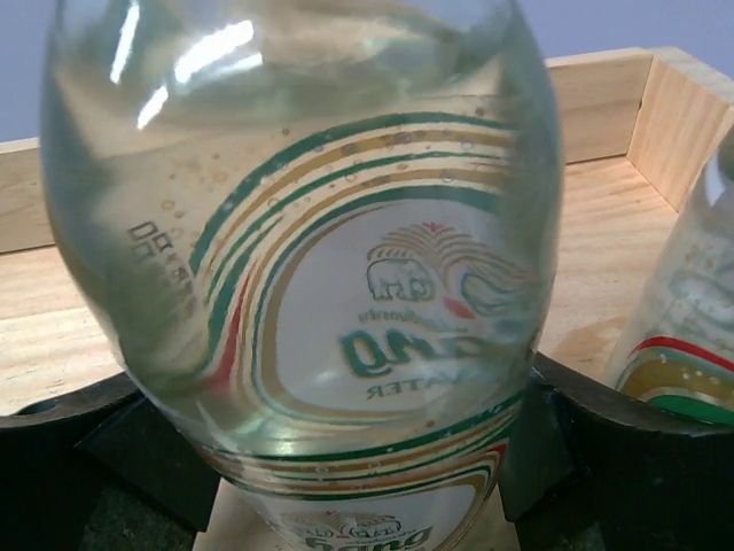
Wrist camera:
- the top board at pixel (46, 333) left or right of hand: left
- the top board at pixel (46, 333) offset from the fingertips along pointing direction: 0.02 meters
